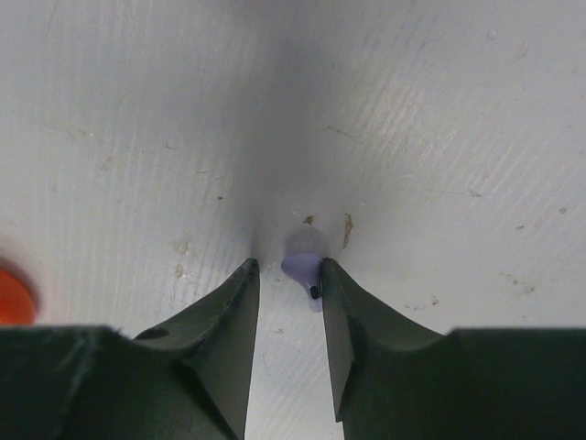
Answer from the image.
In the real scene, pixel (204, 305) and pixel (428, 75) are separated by 10.0 centimeters, point to point.
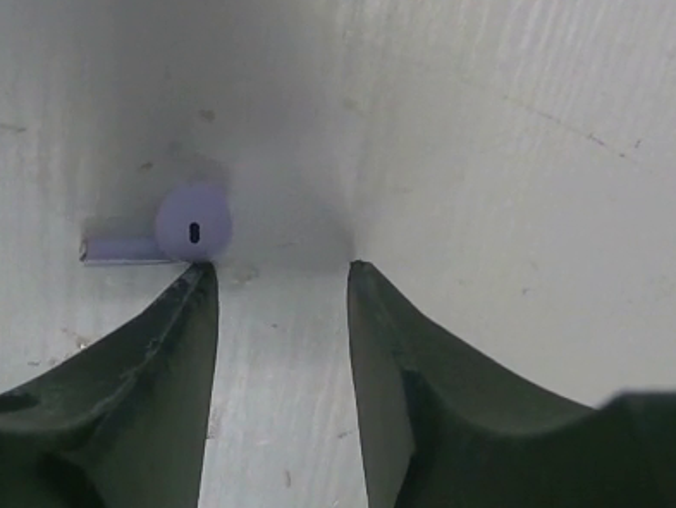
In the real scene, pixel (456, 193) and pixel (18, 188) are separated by 9.5 centimeters, point to point.
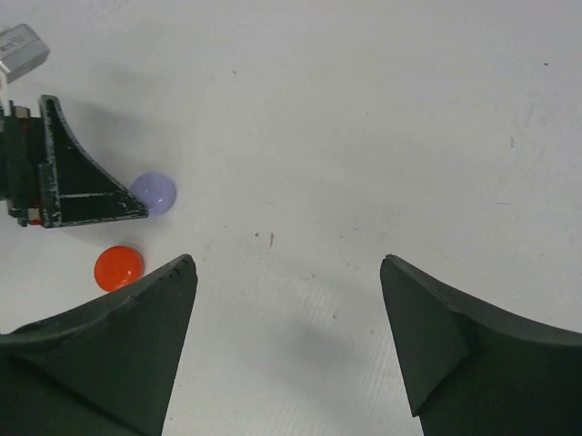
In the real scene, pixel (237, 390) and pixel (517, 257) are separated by 28.9 centimeters, point to point.
